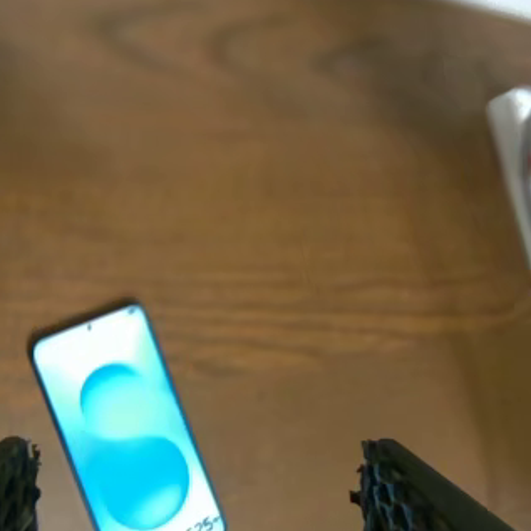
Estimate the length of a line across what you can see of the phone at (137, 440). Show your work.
True size ≈ 7.4 cm
Endpoints: (72, 465), (186, 422)
Size in the image = √((186 - 72)² + (465 - 422)²) = 122 px
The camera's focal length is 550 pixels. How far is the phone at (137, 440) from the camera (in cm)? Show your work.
Depth = focal length × true size / size in the image = 550 × 7.4 / 122 = 33.4 cm
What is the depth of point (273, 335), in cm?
39.5
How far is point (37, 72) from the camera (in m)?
0.35
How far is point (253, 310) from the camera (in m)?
0.39
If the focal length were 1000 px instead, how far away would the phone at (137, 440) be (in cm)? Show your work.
Depth = focal length × true size / size in the image = 1000 × 7.4 / 122 = 60.7 cm
